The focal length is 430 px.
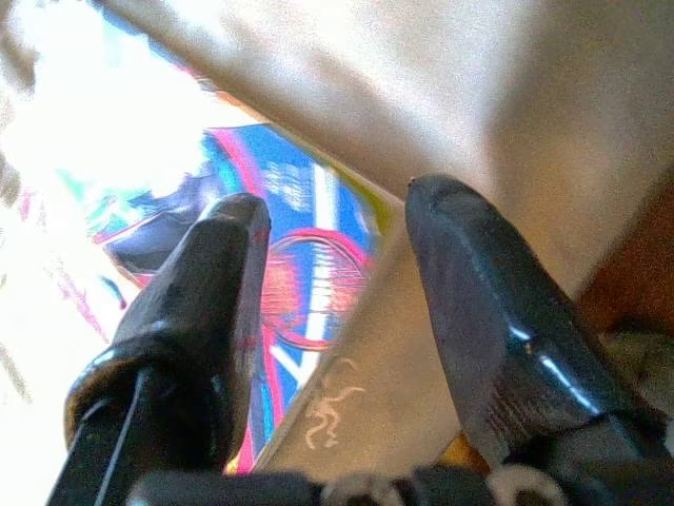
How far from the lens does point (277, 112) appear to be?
0.147 meters

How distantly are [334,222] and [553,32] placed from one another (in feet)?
0.259

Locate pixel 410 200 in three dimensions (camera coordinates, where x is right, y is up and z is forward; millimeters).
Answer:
(20, 12, 107)

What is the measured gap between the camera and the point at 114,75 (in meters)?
0.190

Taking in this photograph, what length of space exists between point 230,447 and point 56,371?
23.0cm

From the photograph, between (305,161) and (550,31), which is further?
(305,161)

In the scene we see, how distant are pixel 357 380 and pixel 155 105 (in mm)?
138

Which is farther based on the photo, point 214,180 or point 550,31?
point 214,180

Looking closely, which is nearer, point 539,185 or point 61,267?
point 539,185

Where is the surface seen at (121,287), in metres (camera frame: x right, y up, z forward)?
(-0.101, -0.018, 0.199)

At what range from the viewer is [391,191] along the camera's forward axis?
0.130m

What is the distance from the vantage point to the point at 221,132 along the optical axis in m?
0.157

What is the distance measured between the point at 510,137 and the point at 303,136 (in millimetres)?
65

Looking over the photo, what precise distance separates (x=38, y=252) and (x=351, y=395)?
0.679 ft

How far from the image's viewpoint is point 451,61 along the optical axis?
0.385 feet

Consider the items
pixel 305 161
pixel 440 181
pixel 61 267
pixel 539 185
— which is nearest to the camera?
pixel 440 181

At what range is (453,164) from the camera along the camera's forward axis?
0.406 feet

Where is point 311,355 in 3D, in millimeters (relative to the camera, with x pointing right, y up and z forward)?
(-8, -37, 144)

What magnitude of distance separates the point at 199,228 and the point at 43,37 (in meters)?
0.229

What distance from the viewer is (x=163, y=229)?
0.177m

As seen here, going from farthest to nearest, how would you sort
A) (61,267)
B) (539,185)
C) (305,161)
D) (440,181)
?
(61,267), (305,161), (539,185), (440,181)

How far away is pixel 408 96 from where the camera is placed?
12.5cm

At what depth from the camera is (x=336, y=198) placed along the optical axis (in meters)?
0.135
